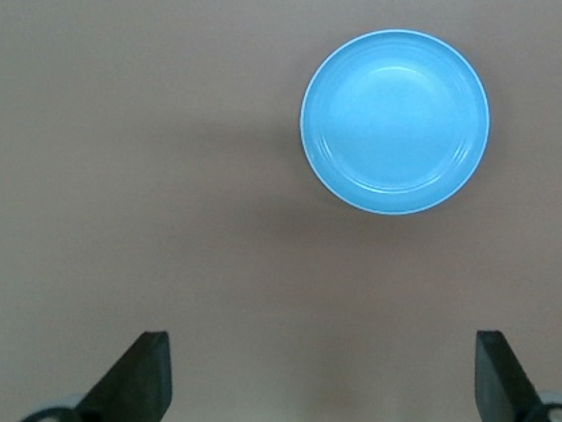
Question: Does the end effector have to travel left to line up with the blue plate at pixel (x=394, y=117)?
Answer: no

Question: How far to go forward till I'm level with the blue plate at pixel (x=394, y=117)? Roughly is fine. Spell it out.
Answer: sixteen inches

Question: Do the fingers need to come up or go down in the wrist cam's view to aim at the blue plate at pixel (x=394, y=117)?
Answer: up

